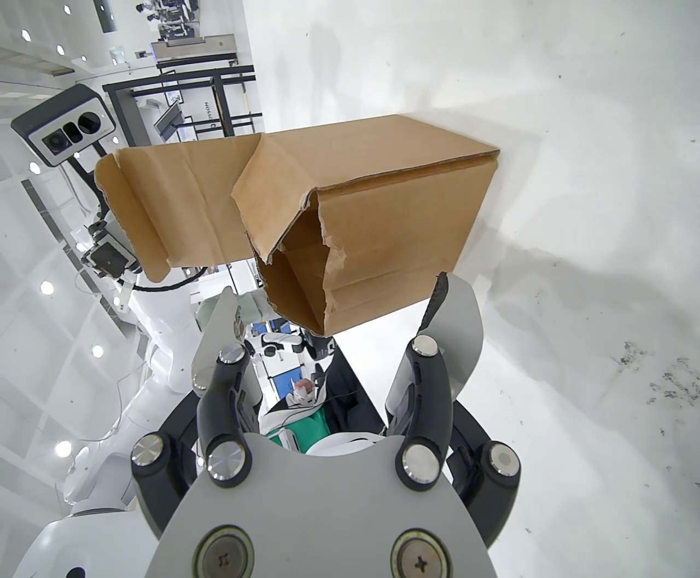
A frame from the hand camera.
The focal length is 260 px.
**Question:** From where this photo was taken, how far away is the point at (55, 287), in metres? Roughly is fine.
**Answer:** 3.85

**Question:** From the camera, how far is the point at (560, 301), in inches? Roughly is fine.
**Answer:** 4

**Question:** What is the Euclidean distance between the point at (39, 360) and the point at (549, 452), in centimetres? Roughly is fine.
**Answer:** 529

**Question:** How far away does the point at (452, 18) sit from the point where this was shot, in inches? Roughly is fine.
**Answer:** 4

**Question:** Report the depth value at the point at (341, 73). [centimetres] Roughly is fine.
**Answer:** 20

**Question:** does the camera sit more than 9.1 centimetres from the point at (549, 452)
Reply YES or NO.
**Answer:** YES

